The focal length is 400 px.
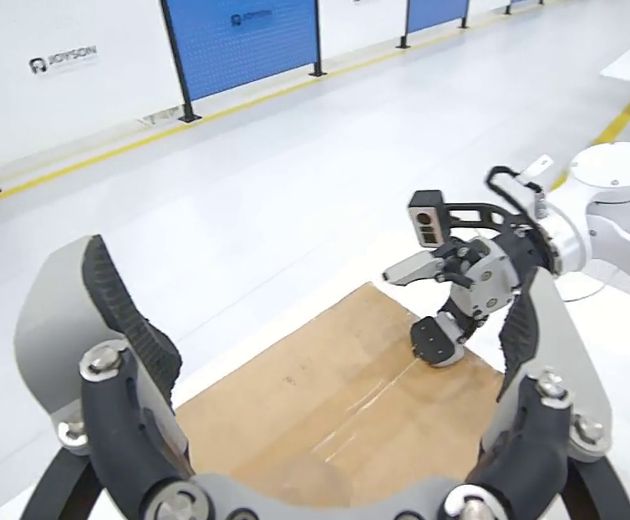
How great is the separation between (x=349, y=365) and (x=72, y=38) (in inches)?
110.48

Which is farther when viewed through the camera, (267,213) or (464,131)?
(464,131)

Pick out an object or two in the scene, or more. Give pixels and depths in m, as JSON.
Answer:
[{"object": "fence", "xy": [78, 43], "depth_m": 2.347}]

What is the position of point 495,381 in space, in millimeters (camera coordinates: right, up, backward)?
(182, -122, -398)

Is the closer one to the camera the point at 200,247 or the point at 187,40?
the point at 200,247

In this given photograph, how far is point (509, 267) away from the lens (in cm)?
35.6

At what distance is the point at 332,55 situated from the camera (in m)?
3.732

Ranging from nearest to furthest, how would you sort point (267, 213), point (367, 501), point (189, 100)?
1. point (367, 501)
2. point (267, 213)
3. point (189, 100)

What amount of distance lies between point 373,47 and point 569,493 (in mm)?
4819

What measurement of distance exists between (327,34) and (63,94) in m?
2.293

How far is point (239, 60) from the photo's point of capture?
10.313 ft

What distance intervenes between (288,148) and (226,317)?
57.86 inches

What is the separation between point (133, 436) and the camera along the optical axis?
6.7cm

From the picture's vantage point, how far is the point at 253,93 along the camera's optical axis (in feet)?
11.495

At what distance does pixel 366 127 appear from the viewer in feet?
9.272

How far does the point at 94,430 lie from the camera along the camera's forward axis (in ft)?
0.219

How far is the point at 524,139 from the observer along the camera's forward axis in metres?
2.550

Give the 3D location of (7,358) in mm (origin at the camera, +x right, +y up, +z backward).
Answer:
(-1113, -355, -1416)
